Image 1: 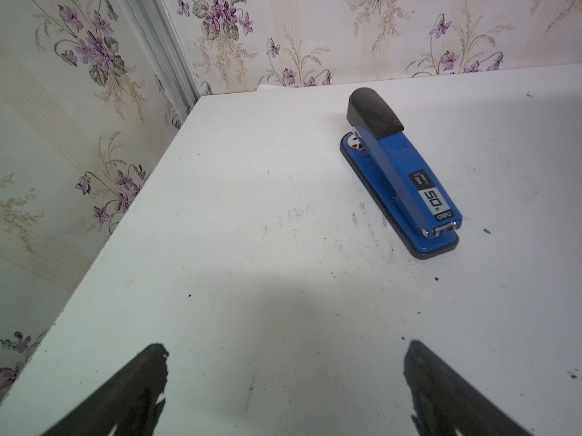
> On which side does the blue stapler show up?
right
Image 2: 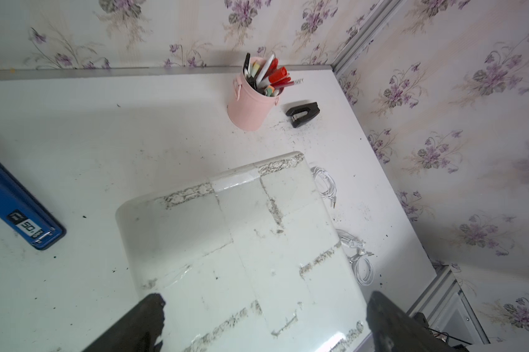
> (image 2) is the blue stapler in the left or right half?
left
